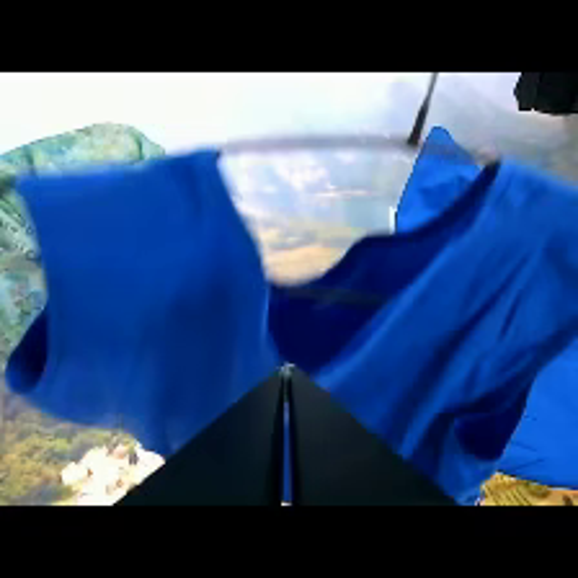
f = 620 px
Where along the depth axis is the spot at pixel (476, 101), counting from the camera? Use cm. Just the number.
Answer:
97.9
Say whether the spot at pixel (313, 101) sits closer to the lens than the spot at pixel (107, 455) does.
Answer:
no
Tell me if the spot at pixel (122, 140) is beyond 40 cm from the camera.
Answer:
yes
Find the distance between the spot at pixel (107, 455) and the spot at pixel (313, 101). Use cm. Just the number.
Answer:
59.1
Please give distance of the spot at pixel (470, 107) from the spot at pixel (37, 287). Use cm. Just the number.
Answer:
70.6
